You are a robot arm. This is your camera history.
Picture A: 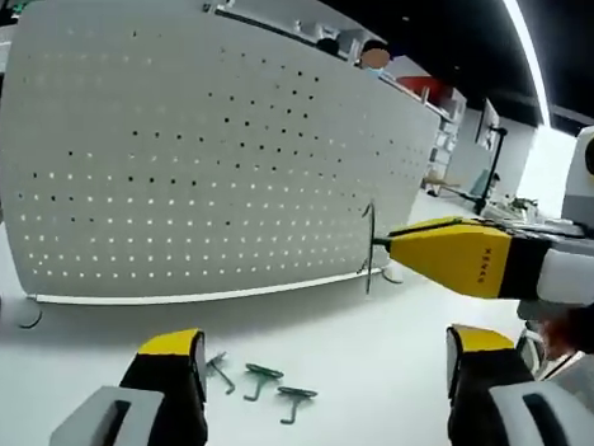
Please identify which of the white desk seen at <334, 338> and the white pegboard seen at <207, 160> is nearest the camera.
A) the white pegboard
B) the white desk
A)
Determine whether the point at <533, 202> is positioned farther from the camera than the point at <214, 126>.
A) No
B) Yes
B)
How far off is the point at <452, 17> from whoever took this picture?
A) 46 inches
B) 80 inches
B)
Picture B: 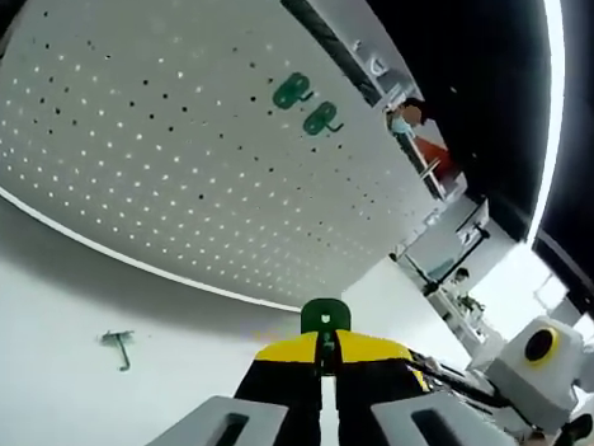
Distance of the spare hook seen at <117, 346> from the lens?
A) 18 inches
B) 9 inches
B)
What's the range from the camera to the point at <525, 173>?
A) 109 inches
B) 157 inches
A)
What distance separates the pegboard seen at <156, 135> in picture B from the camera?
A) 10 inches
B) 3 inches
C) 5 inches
A)
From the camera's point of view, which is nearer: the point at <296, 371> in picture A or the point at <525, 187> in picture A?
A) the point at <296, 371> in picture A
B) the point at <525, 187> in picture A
A)
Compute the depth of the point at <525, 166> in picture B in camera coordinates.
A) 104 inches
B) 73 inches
A)
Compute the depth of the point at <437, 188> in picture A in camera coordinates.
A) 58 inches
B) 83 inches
B)
